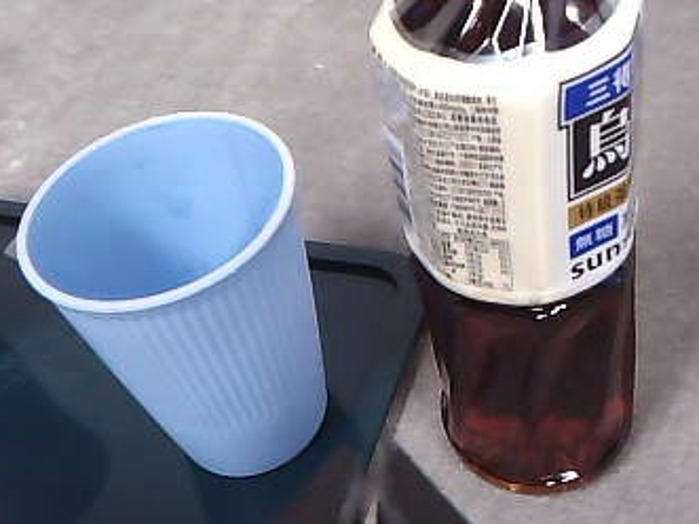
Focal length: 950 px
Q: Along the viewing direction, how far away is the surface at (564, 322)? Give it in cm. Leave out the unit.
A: 25.0
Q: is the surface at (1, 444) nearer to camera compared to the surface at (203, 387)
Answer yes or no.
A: No
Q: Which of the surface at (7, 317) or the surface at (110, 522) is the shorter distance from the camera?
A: surface at (110, 522)
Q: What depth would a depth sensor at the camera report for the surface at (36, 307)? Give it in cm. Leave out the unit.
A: 40.4
